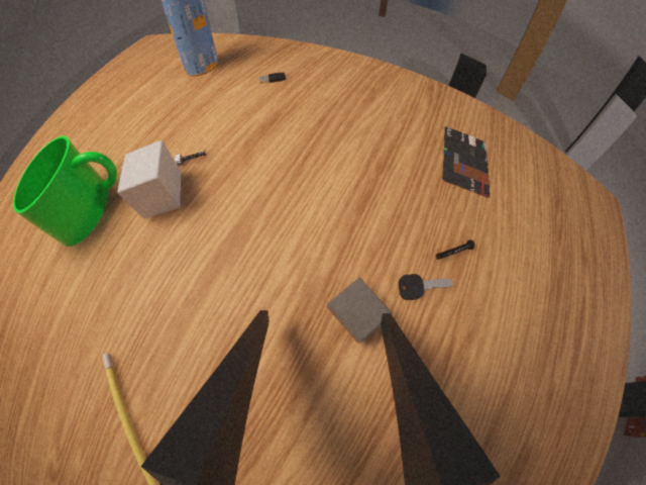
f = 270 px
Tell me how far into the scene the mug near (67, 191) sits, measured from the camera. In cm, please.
Estimated at 15.9 cm.
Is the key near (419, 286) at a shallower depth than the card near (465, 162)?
yes
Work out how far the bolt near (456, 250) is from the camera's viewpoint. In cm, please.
Estimated at 19.8 cm.
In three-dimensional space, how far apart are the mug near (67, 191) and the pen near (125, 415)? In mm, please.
I'd say 195 mm.
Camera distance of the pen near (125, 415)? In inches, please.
5.3 in, roughly.
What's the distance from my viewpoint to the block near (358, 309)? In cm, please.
It's 16.8 cm away.
